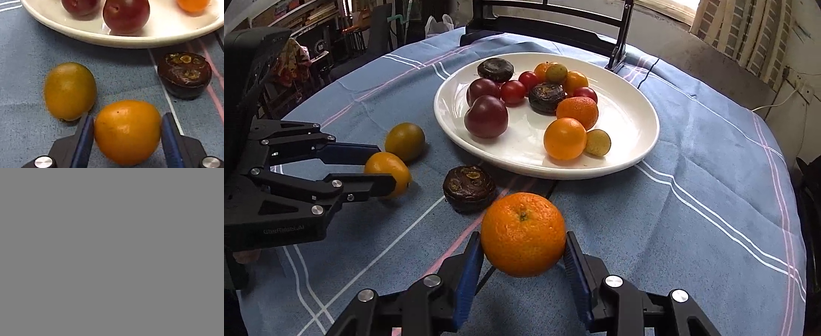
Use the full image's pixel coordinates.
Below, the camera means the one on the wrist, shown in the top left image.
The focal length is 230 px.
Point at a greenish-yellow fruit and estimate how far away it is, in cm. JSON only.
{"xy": [69, 91], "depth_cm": 14.0}
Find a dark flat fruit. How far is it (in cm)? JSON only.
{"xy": [184, 74], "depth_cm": 16.3}
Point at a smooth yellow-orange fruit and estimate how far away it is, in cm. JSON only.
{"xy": [128, 132], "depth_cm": 11.0}
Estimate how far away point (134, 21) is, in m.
0.183
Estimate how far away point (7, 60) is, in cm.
19.0
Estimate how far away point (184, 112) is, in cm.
16.7
